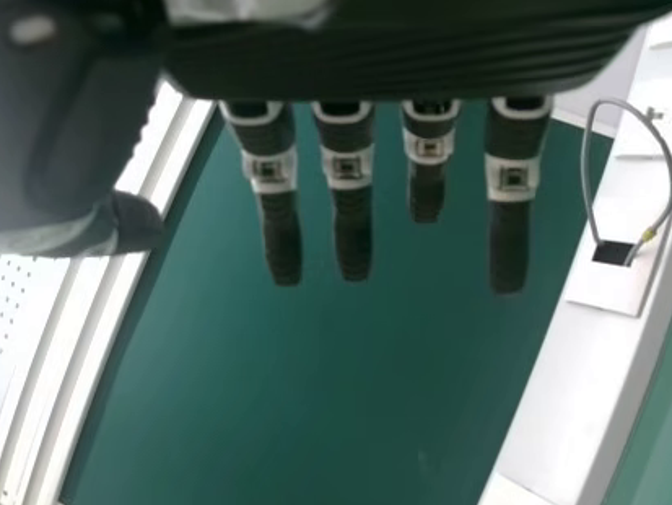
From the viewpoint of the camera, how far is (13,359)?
2.449ft

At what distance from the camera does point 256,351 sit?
65.6 centimetres

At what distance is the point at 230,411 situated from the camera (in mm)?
654

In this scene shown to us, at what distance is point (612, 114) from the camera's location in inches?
23.51

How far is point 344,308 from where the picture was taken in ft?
2.092

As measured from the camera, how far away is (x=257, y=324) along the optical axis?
0.661m

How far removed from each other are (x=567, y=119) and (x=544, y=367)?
260 mm

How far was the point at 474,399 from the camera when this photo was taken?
586 millimetres

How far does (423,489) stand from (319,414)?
132 mm

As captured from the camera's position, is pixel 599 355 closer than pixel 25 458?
Yes

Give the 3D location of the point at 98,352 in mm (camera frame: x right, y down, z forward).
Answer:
(-286, 119, 703)

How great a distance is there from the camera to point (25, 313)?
752 mm

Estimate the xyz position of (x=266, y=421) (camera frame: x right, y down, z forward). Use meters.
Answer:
(-0.076, 0.180, 0.642)

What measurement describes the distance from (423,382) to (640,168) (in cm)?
29.8

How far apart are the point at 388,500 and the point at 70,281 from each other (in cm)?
45.9

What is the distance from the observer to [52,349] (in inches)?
28.34

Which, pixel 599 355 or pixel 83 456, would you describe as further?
pixel 83 456

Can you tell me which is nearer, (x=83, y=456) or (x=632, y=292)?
(x=632, y=292)

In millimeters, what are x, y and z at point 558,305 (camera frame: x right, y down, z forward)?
(217, 52, 573)

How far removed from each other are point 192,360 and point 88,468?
20.0 centimetres

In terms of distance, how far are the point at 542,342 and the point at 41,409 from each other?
0.597m
